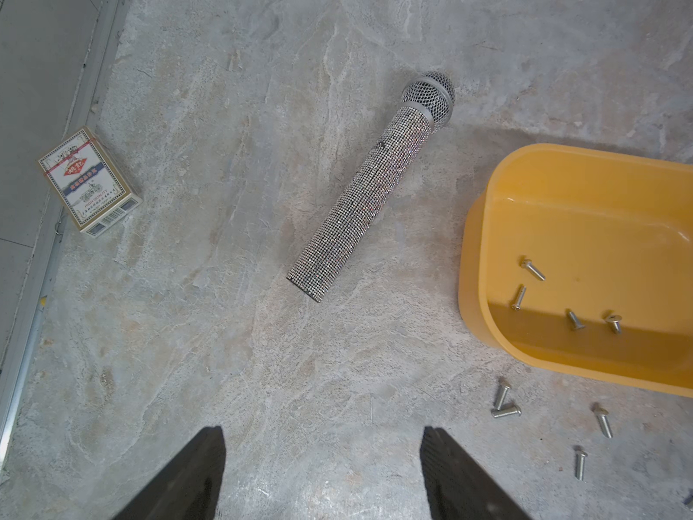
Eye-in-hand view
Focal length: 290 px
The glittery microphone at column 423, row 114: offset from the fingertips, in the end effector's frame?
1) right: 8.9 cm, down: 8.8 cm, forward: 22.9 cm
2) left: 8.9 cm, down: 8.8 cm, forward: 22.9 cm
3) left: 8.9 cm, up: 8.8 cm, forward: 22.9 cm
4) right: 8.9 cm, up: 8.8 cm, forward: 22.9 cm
4

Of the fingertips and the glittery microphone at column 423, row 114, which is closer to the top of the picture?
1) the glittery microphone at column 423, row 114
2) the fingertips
1

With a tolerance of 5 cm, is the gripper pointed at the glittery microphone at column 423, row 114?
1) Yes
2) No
2

